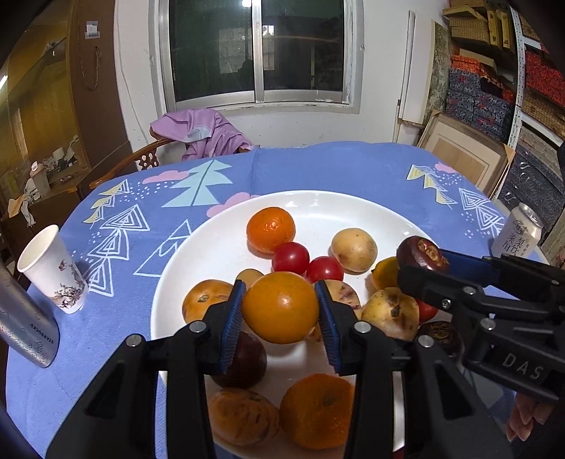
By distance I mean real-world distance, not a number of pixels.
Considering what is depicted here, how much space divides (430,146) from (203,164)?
1358mm

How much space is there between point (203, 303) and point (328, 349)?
87 millimetres

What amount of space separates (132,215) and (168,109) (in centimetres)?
114.0

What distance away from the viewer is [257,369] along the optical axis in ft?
0.35

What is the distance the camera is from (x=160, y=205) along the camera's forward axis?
29.0cm

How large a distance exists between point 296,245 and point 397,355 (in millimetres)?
130

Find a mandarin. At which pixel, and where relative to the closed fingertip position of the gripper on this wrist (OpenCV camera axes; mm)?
(270, 230), offset (-7, -37, 61)

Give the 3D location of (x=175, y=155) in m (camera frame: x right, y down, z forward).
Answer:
(-0.567, -0.420, 1.041)

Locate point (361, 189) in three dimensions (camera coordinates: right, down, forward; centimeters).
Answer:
(12.6, -6.6, 31.2)

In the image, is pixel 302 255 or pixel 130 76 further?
pixel 130 76

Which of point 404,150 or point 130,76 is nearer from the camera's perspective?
point 404,150

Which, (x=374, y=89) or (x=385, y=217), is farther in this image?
(x=374, y=89)

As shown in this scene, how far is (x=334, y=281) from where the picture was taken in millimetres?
143

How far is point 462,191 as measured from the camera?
0.32 m

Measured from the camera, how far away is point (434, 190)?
308 millimetres

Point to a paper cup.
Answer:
(53, 270)

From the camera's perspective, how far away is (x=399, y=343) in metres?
0.07

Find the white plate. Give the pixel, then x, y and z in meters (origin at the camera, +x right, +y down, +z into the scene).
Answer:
[212, 244], at (-0.064, 0.011, 0.203)

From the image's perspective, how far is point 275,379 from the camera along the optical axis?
0.410 feet

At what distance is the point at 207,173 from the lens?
349 millimetres
